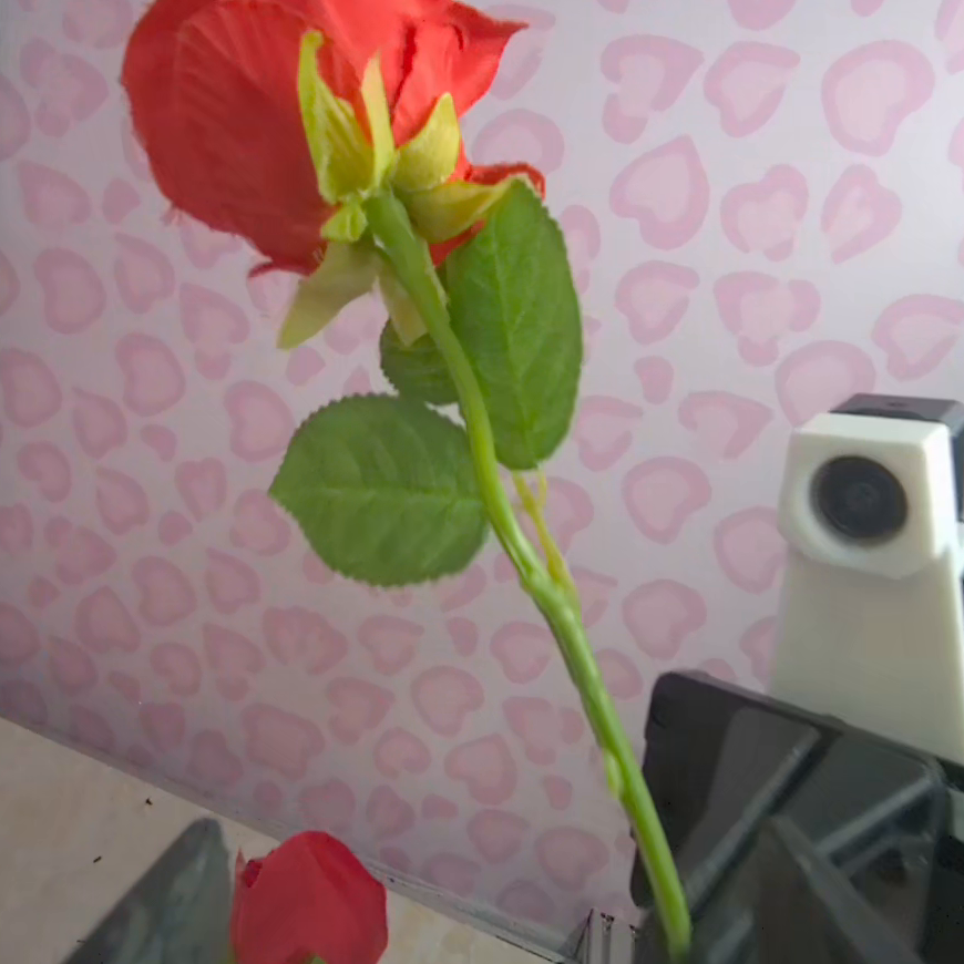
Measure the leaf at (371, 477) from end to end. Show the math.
Real size ≈ 3.4 cm
Endpoints: (353, 397), (396, 586)
Size in the image = sqrt((396 - 353)^2 + (586 - 397)^2) = 194 px
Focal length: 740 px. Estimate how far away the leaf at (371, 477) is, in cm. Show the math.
Depth = focal length * real size / size in the image = 740 * 3.4 / 194 = 13.0 cm
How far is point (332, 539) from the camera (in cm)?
14.0
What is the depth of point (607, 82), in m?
0.554
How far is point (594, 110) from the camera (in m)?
0.561
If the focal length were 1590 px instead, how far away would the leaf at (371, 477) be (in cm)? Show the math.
Depth = focal length * real size / size in the image = 1590 * 3.4 / 194 = 27.9 cm
